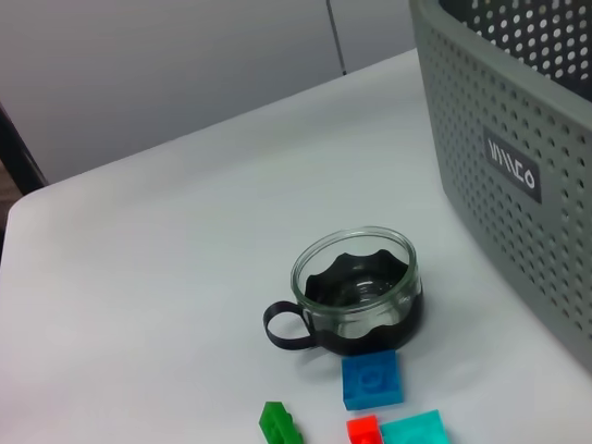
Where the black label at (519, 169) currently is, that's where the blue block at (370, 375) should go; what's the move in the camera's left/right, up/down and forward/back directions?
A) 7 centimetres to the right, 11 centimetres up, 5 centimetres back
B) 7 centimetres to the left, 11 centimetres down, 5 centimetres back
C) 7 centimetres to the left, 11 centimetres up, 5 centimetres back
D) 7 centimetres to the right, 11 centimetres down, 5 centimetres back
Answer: A) 7 centimetres to the right, 11 centimetres up, 5 centimetres back
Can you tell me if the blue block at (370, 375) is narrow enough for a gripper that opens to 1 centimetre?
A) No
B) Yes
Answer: A) No
